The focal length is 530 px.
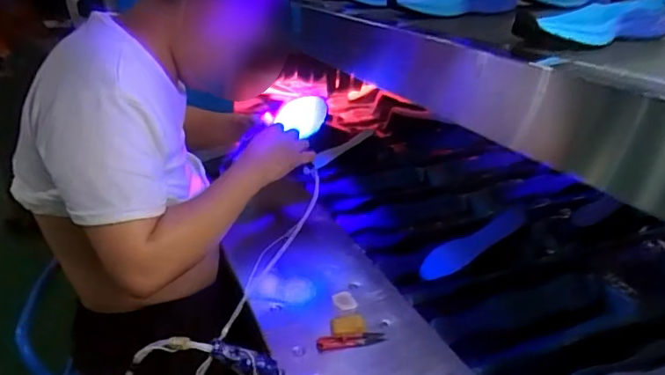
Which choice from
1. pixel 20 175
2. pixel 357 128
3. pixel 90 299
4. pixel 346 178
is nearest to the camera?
pixel 20 175

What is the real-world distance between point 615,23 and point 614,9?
1.44 inches

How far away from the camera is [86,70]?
0.74 metres

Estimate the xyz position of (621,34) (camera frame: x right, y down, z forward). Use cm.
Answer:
(35.8, -18.9, 65.4)

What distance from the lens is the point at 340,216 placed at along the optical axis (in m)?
1.24

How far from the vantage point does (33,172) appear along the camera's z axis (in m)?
0.82

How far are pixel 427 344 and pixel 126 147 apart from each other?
518mm

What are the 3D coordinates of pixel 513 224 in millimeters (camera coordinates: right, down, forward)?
(354, 71, 1033)

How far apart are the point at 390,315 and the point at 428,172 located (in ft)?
2.43

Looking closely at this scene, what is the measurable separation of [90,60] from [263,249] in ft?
1.46

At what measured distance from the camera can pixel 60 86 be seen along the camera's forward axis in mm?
718

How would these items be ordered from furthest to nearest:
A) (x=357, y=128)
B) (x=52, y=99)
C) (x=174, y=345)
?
(x=357, y=128), (x=52, y=99), (x=174, y=345)

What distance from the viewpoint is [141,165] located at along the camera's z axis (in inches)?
29.98

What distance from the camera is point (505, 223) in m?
1.05

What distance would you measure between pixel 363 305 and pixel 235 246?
0.987ft

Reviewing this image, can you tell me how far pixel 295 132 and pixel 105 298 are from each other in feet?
1.48

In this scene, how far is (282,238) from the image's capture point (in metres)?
1.01

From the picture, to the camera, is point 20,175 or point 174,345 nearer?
point 174,345

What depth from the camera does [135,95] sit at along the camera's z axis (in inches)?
29.71

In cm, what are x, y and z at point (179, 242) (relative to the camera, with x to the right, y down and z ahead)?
(-21.9, 7.9, 75.7)

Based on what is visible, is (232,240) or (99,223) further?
(232,240)

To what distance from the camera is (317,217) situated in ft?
3.68

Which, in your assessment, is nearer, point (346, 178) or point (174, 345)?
point (174, 345)
